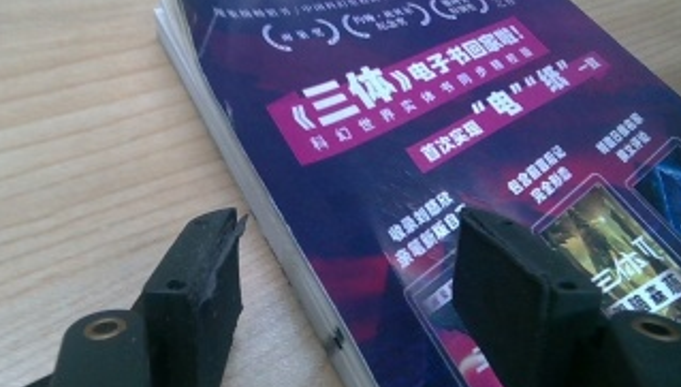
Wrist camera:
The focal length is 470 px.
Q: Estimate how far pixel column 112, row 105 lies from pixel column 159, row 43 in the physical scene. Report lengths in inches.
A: Looks like 1.3 in.
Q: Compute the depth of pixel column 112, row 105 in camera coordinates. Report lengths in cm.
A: It's roughly 14.6 cm from the lens.
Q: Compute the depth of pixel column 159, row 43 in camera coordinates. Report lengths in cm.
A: That's 16.6 cm.
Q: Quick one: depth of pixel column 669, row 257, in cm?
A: The depth is 15.0 cm.
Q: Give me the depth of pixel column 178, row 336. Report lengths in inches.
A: It's roughly 2.6 in from the lens.
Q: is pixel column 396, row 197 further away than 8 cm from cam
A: Yes
